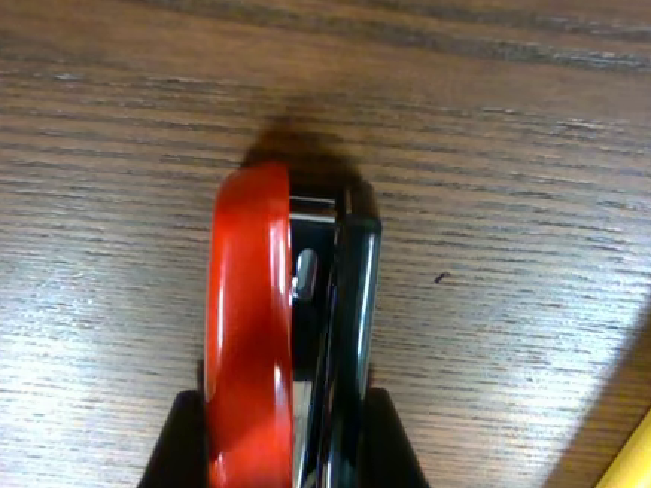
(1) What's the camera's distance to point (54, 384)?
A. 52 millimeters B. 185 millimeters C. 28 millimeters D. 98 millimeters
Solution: D
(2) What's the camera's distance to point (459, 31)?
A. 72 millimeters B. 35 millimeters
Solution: A
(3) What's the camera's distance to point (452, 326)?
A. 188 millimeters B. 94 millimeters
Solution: B
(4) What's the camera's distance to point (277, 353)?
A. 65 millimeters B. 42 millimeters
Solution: A
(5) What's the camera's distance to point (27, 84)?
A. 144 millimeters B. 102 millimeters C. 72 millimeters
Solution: C
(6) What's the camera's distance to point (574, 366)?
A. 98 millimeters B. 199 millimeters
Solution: A
